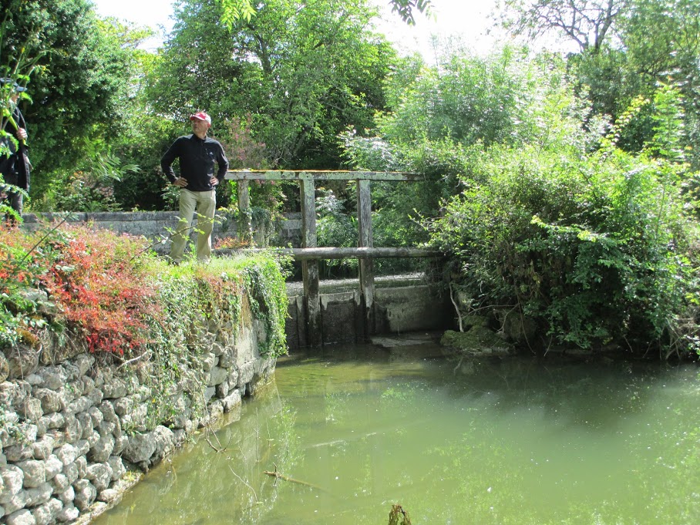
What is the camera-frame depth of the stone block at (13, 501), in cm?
349.2
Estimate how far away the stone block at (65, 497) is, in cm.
397.7
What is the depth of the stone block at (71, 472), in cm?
401.2
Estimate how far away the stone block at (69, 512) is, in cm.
395.7
